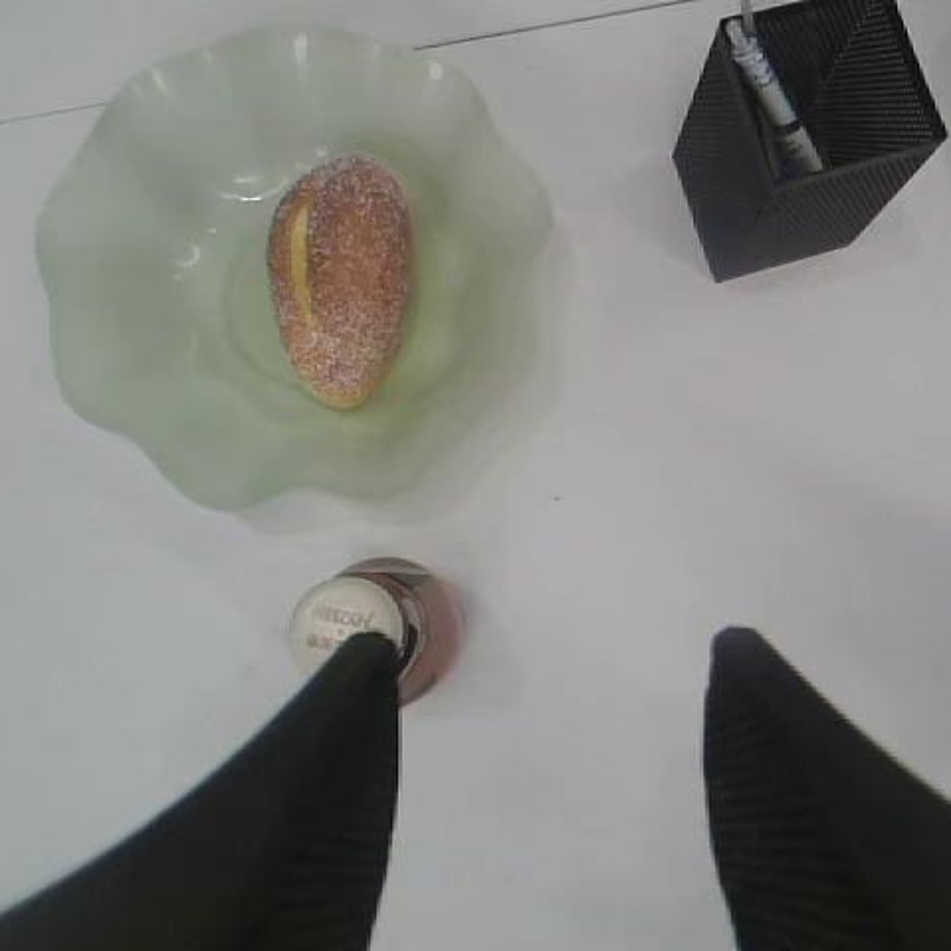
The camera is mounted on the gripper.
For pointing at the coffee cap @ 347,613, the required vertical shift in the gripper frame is down.
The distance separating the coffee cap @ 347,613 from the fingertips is 17.2 cm.
